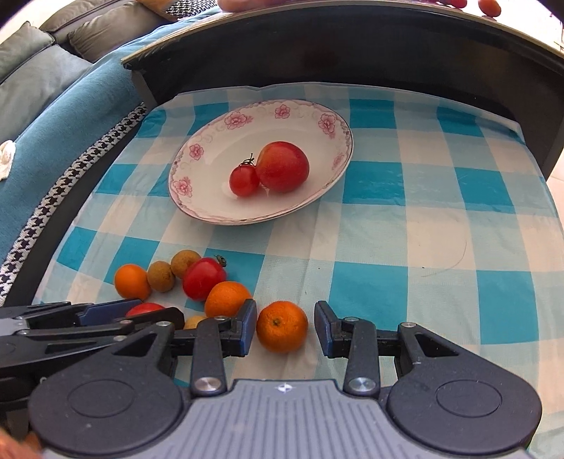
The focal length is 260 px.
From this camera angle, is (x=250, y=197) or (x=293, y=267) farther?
(x=250, y=197)

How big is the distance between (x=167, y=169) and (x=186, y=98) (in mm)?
125

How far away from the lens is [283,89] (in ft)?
0.97

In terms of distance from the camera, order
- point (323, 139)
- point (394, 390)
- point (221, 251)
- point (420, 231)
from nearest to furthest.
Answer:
point (394, 390)
point (420, 231)
point (221, 251)
point (323, 139)

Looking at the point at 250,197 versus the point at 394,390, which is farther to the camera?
the point at 250,197

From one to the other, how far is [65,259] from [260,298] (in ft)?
0.90

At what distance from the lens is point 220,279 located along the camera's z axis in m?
0.19

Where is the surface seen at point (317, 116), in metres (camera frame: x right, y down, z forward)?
(0.037, -0.142, 0.262)

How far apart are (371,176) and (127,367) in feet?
0.78

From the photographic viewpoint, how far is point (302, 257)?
205 millimetres

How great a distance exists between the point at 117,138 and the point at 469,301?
1.656 feet

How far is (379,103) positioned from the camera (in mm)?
274

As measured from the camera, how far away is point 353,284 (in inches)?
7.21

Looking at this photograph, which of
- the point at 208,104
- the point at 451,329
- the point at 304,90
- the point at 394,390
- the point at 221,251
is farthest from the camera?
the point at 208,104

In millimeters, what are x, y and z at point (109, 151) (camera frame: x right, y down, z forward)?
(-283, -153, 338)

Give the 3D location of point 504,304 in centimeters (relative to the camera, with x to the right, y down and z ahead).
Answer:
(16.2, 4.3, 13.9)

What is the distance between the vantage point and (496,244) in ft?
0.54

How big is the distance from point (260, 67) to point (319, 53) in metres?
0.08

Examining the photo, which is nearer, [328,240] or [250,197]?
[328,240]

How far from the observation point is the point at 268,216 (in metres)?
0.19

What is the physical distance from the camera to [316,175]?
0.23 metres

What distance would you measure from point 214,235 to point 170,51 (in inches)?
10.54

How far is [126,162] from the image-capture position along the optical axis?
32.9 centimetres
